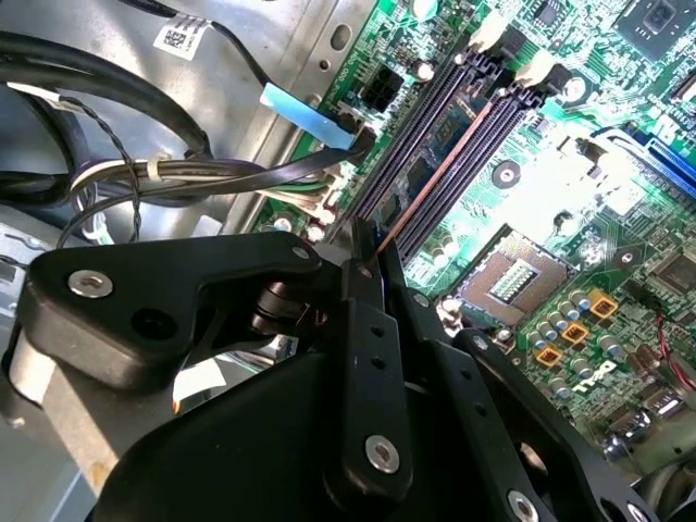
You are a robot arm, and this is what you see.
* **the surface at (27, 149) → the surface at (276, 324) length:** 15.3 centimeters.
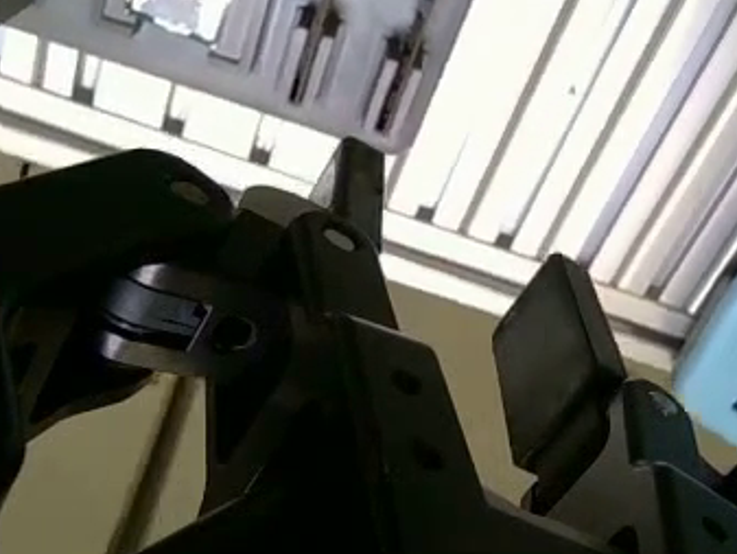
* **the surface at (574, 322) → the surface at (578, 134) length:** 25.6 centimeters.
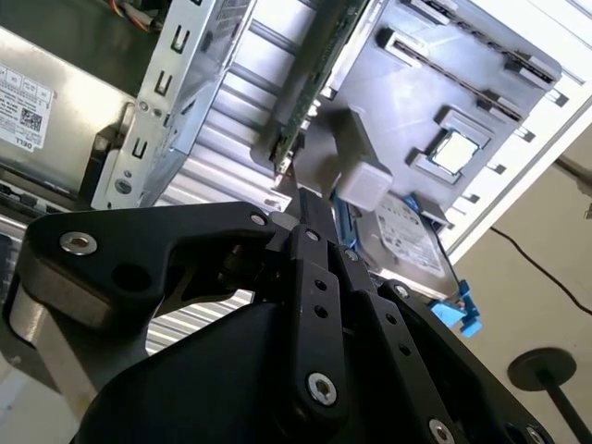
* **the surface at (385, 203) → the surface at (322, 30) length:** 16.3 centimeters.
